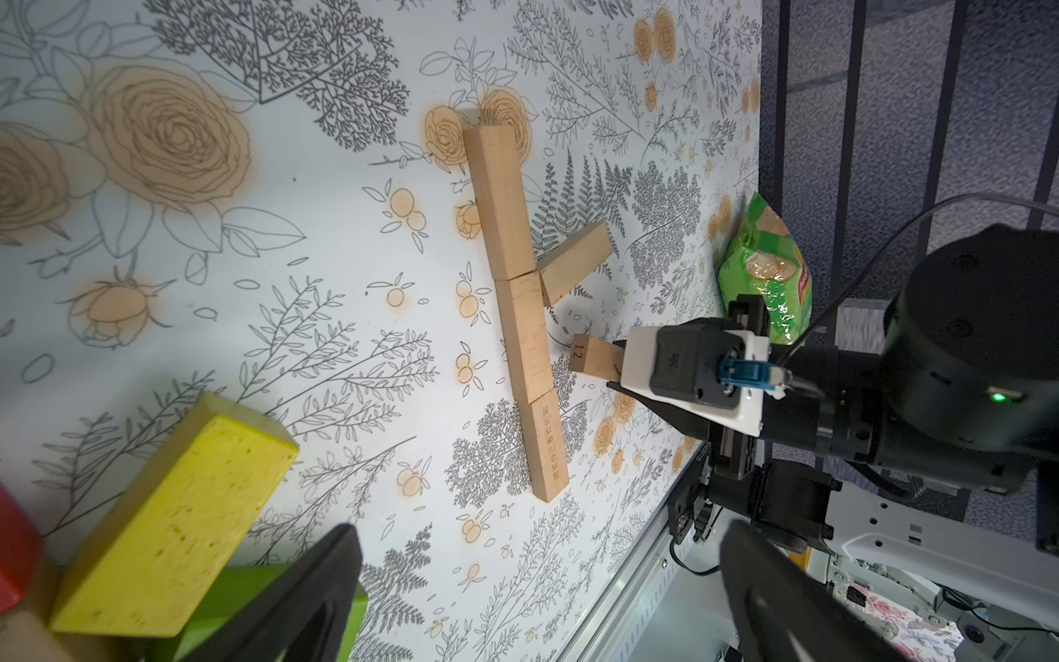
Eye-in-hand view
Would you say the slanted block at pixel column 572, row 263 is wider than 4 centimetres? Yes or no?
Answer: no
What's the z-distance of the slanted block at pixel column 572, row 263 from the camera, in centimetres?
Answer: About 24.9 centimetres.
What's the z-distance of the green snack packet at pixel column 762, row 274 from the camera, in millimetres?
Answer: 426 millimetres or so.
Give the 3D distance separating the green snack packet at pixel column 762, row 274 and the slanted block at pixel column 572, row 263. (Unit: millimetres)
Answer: approx 295 millimetres
